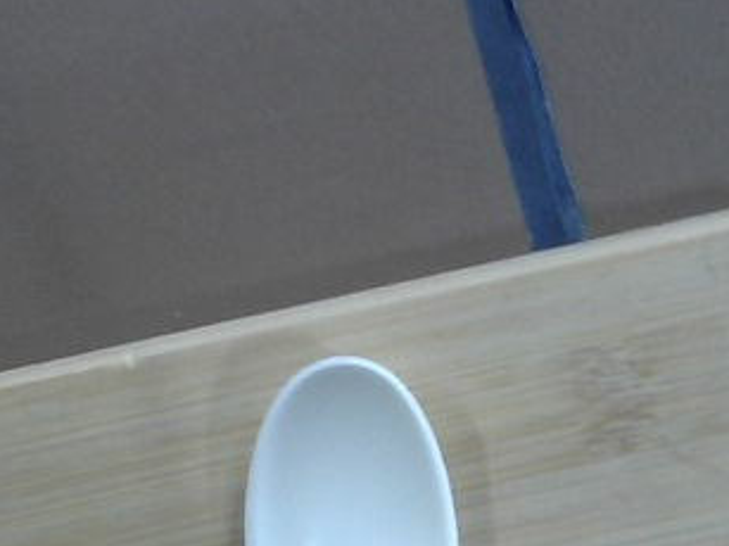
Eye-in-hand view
Q: How far does the camera sit from pixel (331, 319) in mm?
A: 181 millimetres
Q: Find the distance between pixel (222, 340) and the camera. Measure in mm.
A: 179 millimetres
Q: Depth estimate for pixel (597, 364), please. Measure in mm.
A: 184 millimetres
Q: how far away is pixel (331, 319) from pixel (597, 364)
Measure in mm.
A: 44 millimetres
Q: Give the depth of pixel (587, 195) relative to the camera. Measure in mm.
A: 201 millimetres
